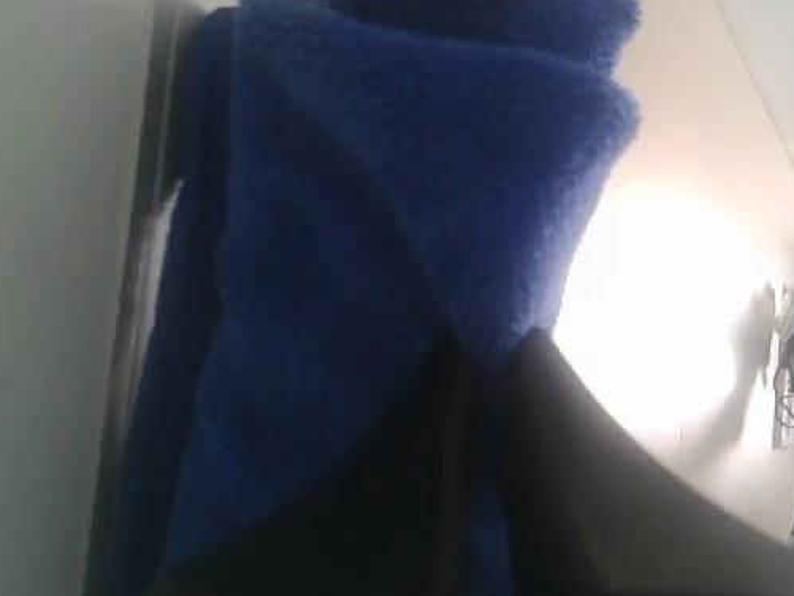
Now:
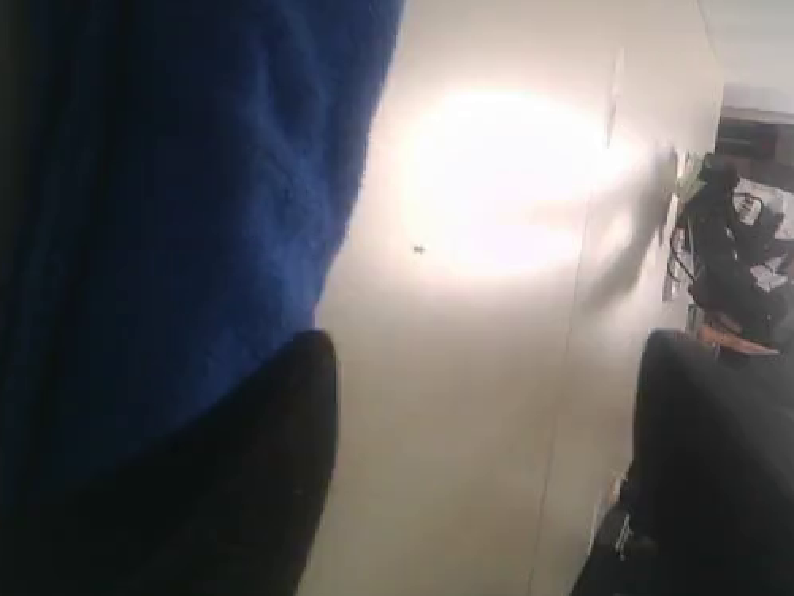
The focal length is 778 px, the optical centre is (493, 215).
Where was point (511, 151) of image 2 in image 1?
[607, 313]
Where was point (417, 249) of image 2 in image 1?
hidden
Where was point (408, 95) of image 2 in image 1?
hidden
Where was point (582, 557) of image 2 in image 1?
out of view
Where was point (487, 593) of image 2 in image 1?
out of view
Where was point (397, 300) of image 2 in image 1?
hidden
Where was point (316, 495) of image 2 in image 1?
on the gripper
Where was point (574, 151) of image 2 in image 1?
[669, 304]
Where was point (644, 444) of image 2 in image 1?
on the gripper
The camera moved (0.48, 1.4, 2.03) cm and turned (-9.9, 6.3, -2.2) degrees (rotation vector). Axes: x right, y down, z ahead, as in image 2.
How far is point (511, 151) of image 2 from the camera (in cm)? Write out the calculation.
Same point in image 1: (607, 313)
Lens distortion: small
Without the rotation = (607, 313) rotated by (9.9, -6.3, 2.2) degrees = (519, 180)
Disparity in y = 180 - 151 = 29 px
Pixels from centre = 180 - 215 = -35 px
Depth = (focal length · move down - pixels from centre · move ahead) / disparity = (778 · 1.4 - (-35) · 2.03) / 29 = (1089.2 - (-71.05)) / 29 = 1160.25 / 29 = 40.0 cm
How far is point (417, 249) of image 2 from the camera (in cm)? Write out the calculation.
Same point in image 1: hidden, so can't triangulate
Estimated depth ≈ 31.7 cm
